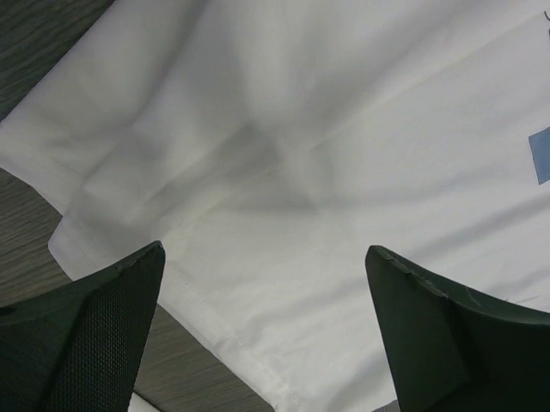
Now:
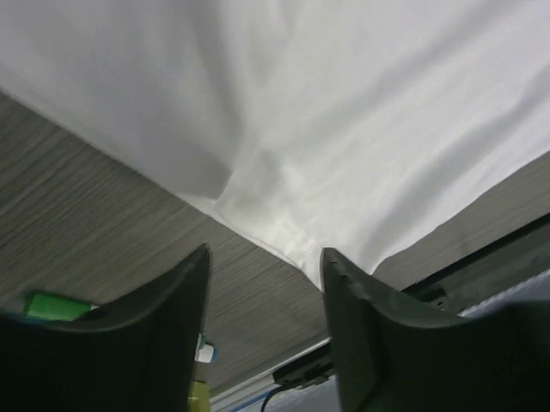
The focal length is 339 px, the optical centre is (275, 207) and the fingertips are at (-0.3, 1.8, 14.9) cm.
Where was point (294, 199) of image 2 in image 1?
[274, 352]
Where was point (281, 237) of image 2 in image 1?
[261, 378]
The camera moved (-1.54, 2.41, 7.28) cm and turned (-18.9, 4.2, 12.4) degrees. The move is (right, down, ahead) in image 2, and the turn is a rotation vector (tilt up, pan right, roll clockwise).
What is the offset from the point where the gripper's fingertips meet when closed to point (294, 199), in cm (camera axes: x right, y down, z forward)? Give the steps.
Match in image 1: (274, 352)
Lens distortion: small
With the camera's turn undone = (274, 352) rotated by (18.9, -4.2, -12.4) degrees = (267, 233)
Shift in y = 233 - 199 = 34 px
Pixels from centre = 233 - 207 = 26 px
Depth = (focal length * move down - pixels from centre * move ahead) / shift = (339 * 2.41 - 26 * 7.28) / 34 = (816.99 - 189.28) / 34 = 627.71 / 34 = 18.5 cm
Right of the camera = (x - centre x) * depth / focal length = (294 - 275) * 18.5 / 339 = 1.0 cm
Down from the camera = (y - centre y) * depth / focal length = (199 - 207) * 18.5 / 339 = -0.4 cm
Offset = (right, down, depth) - fingertips = (1.0, -0.4, 18.5) - (-0.3, 1.8, 14.9) = (1.3, -2.2, 3.6) cm
Between the fingers? no
